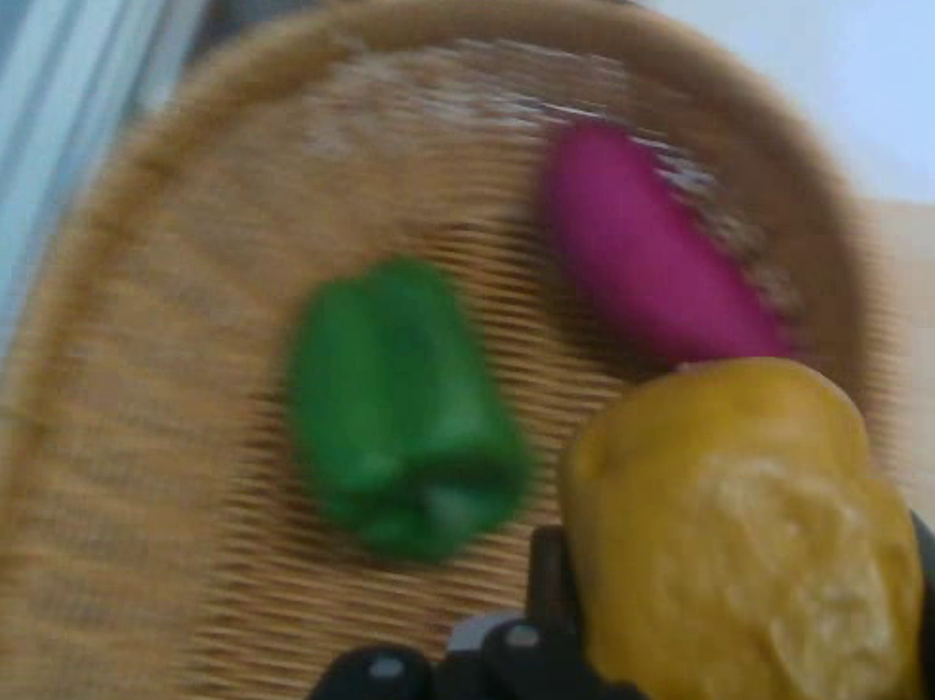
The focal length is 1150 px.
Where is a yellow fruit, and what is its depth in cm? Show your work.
Location: (745, 569)
Edge pixels: (576, 579), (916, 545)
Apparent size = √((916 − 576)² + (579 − 545)²) = 342 px
Physical size ≈ 4.5 cm
Depth = focal length × physical size / apparent size = 1150 × 4.5 / 342 = 15.1 cm
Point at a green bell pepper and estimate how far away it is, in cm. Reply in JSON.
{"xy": [401, 407], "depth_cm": 32.8}
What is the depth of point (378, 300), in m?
0.347
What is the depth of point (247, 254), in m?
0.410
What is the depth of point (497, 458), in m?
0.331
